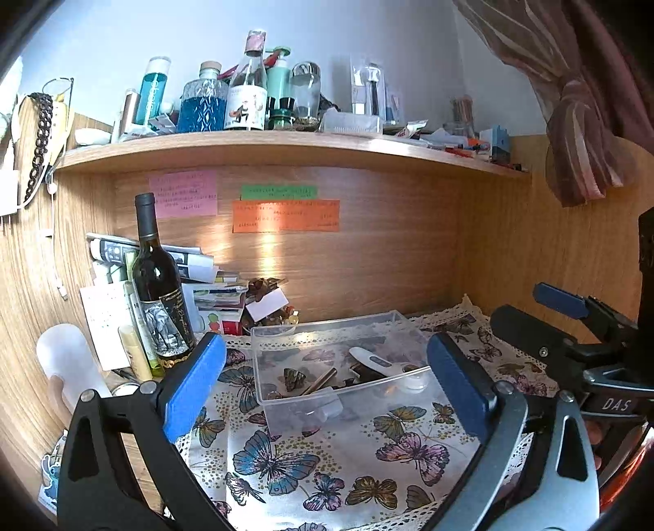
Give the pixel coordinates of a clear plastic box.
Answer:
(286, 412)

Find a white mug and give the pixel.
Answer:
(70,363)

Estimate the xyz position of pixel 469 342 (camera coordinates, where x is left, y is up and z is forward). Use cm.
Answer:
(-29.4, -16.3, 44.3)

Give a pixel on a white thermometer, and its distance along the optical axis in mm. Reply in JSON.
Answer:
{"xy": [373, 360], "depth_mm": 380}

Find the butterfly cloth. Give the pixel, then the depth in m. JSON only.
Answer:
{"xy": [327, 462], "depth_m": 0.219}

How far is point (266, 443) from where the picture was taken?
0.24 m

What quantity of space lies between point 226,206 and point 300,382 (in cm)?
33.2

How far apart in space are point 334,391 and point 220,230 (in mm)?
353

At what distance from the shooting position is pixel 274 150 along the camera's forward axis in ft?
0.91

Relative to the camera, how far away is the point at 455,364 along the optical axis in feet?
0.27

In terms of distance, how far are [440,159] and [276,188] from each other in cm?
29.4

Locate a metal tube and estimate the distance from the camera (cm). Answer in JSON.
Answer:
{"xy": [318, 381], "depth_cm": 34.2}

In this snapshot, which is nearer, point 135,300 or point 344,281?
point 135,300

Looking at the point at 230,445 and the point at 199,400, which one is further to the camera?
the point at 230,445

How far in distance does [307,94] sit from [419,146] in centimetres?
19.0

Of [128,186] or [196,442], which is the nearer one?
[196,442]

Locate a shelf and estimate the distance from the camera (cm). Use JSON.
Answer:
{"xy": [286, 147], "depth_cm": 25.5}

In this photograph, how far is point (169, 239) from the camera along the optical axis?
41.8cm

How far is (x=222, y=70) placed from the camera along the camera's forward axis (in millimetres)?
359

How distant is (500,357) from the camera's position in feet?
1.26

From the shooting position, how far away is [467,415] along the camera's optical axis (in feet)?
0.22

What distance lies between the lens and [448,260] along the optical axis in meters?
0.59

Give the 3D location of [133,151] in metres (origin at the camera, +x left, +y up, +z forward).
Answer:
(0.212, 0.123, 0.191)
